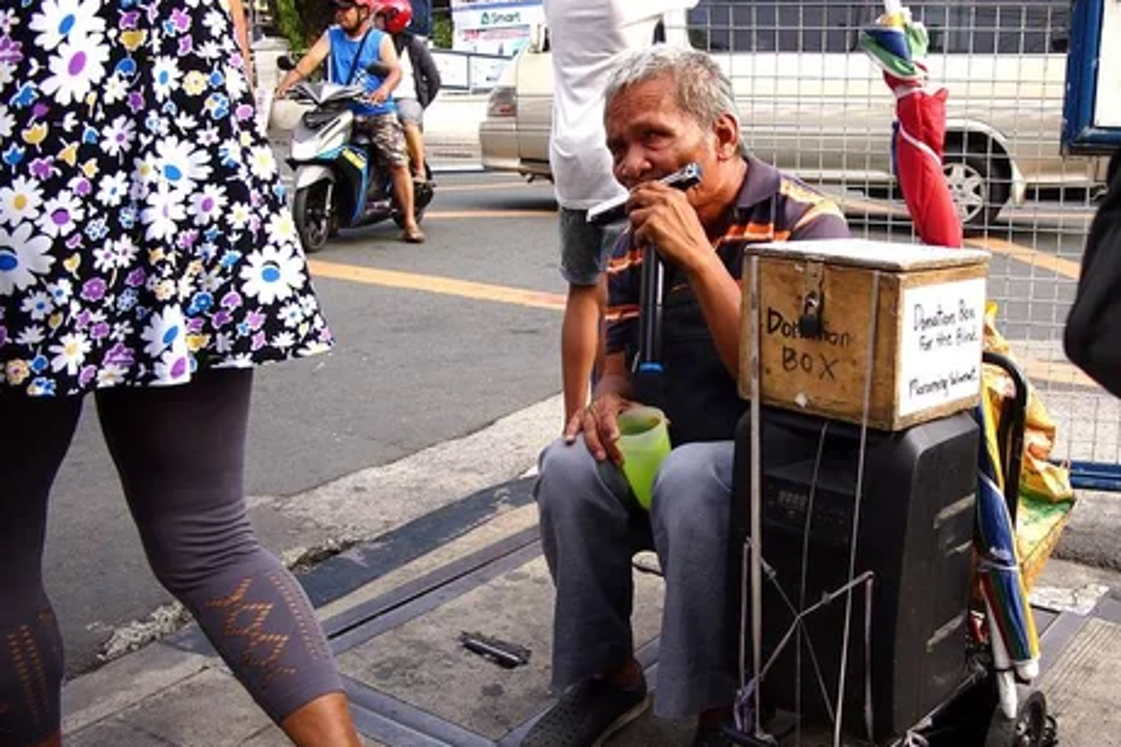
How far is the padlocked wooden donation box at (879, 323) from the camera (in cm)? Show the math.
Edges: (742, 334), (983, 334)
Real size ≈ 36.7 cm
Size in the image = 983 - 742 = 241 px
Focal length ≈ 1320 px
Depth = focal length · real size / size in the image = 1320 · 36.7 / 241 = 201.0 cm
